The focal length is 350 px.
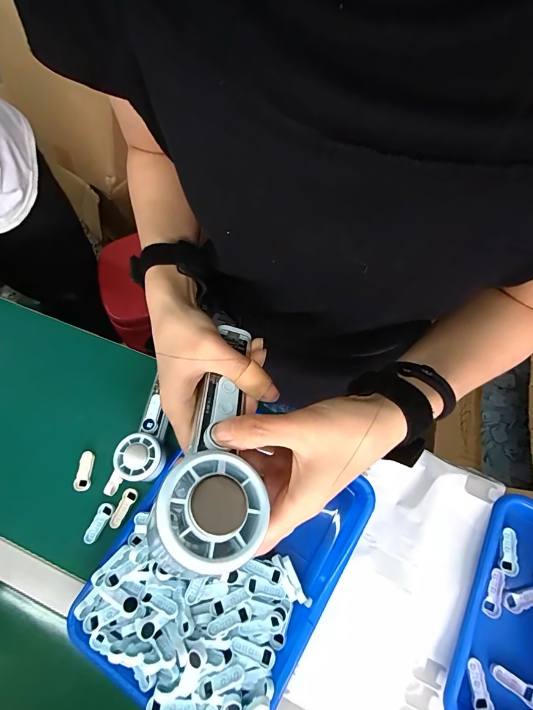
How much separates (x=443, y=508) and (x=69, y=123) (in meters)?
1.229

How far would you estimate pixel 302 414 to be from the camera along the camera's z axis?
201 millimetres

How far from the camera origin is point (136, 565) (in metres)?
0.416

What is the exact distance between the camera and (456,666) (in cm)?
38.1

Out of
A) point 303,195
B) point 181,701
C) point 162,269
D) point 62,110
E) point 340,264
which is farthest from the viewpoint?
point 62,110

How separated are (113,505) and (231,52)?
0.498 meters

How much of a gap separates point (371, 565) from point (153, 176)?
48.3 centimetres

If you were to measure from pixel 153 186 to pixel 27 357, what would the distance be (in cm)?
56.8

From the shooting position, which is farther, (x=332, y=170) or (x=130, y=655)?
(x=130, y=655)

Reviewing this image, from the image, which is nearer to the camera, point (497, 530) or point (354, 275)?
point (354, 275)

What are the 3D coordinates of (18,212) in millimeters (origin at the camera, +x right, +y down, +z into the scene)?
(-502, -287, 711)

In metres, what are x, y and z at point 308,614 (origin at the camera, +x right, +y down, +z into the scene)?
(0.048, 0.295, 0.400)

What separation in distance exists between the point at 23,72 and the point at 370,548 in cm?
128.0

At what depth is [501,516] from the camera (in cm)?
42.2

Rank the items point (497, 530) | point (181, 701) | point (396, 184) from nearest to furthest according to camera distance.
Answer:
1. point (396, 184)
2. point (181, 701)
3. point (497, 530)

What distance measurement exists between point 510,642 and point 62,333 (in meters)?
0.874

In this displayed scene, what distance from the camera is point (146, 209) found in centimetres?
29.5

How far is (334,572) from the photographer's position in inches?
16.20

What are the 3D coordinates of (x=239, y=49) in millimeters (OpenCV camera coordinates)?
(-11, -125, 143)

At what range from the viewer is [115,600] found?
0.402 metres

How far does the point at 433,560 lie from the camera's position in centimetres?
42.3

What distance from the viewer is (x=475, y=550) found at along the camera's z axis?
16.79 inches

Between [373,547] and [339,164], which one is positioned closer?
[339,164]
